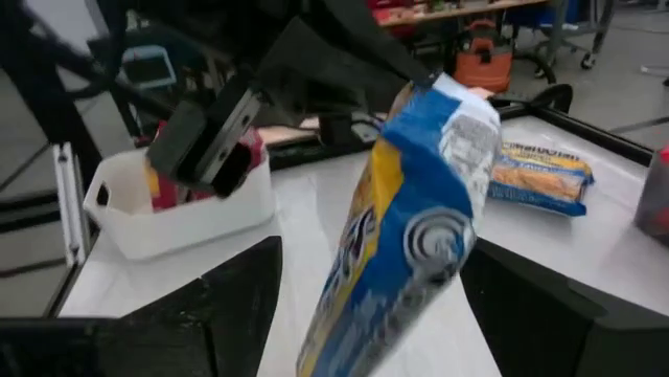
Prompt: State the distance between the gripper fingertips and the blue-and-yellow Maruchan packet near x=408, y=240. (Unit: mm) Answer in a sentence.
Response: The distance from the fingertips to the blue-and-yellow Maruchan packet near x=408, y=240 is 39 mm.

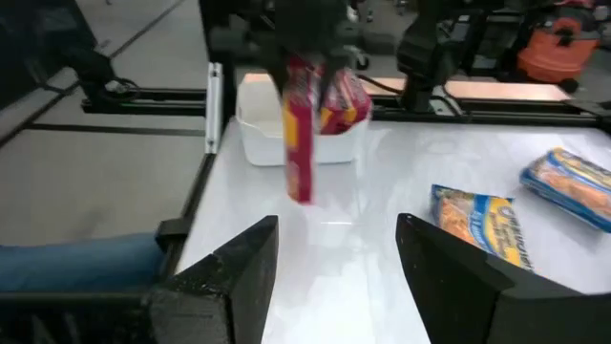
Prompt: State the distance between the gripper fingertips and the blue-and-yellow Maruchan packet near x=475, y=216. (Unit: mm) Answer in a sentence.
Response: The distance from the fingertips to the blue-and-yellow Maruchan packet near x=475, y=216 is 340 mm.

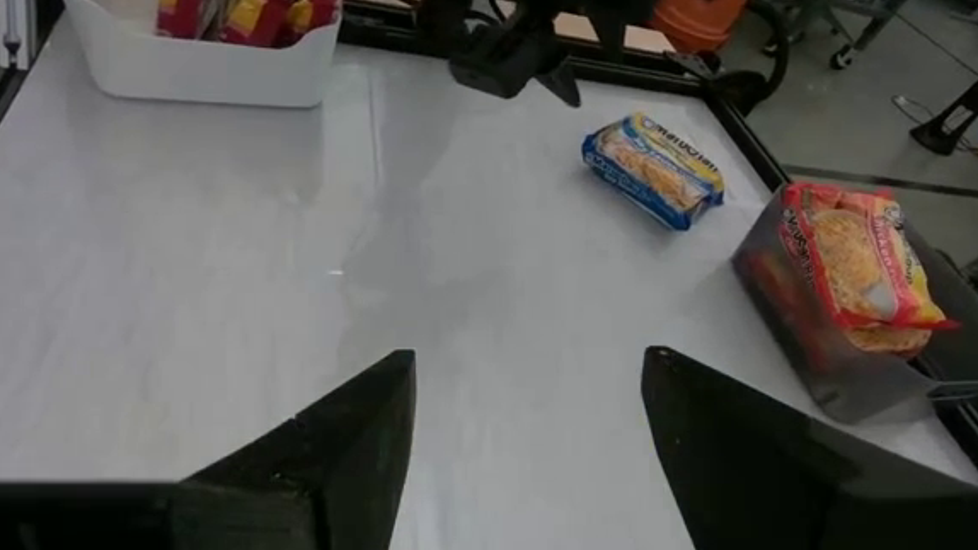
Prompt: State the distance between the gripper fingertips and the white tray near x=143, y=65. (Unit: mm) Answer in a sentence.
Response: The distance from the fingertips to the white tray near x=143, y=65 is 437 mm.

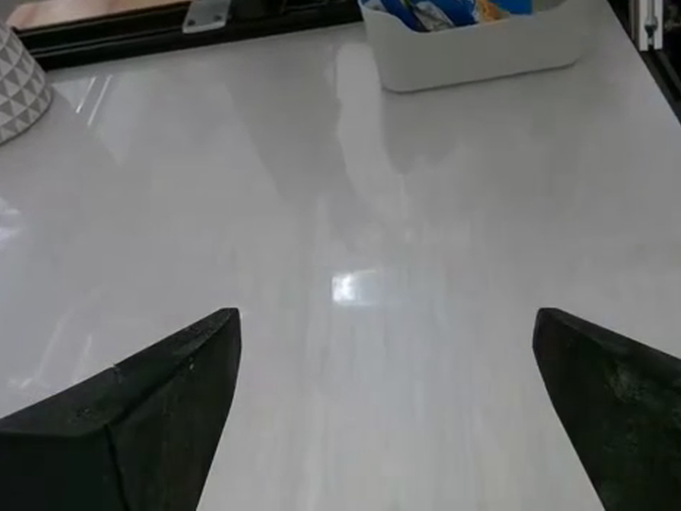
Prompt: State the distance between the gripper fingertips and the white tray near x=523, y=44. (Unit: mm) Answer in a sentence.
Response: The distance from the fingertips to the white tray near x=523, y=44 is 351 mm.

